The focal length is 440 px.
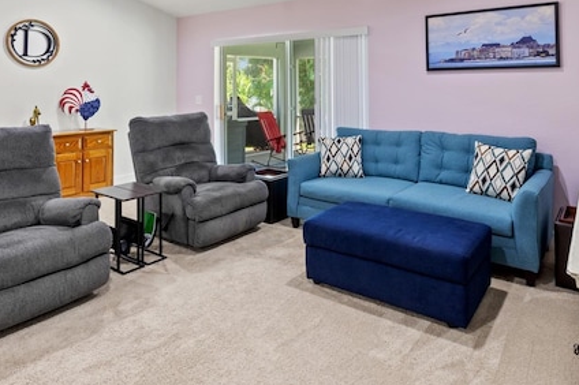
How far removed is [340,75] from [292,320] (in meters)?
3.17

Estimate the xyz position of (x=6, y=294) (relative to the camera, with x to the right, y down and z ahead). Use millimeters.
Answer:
(-1470, 521, 2377)

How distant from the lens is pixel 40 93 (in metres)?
5.19

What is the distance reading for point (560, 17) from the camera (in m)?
3.51

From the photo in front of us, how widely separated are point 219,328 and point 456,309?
1.29 metres

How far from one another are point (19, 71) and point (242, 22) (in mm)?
2689

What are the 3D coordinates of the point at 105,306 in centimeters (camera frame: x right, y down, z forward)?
(-111, 68, 277)

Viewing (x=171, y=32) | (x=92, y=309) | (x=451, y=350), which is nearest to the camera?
(x=451, y=350)

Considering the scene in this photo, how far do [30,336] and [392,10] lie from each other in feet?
13.4

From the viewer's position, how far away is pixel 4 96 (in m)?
4.92

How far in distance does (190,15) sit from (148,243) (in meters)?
4.03

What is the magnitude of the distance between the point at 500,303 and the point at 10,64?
5.34 metres

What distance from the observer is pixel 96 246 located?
109 inches

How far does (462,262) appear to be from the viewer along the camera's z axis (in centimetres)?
233

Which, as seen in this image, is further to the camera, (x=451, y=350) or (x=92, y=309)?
(x=92, y=309)

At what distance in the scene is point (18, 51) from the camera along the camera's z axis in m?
4.93

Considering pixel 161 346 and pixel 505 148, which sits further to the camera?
pixel 505 148

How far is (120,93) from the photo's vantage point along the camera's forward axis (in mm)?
5999

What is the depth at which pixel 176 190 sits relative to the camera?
3.61 meters

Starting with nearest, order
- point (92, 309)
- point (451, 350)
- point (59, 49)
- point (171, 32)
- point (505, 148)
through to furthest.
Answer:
point (451, 350) → point (92, 309) → point (505, 148) → point (59, 49) → point (171, 32)

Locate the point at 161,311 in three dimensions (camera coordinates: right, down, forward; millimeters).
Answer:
(-756, 701, 2707)

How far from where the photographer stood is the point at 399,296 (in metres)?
2.61

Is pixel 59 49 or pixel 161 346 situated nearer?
pixel 161 346
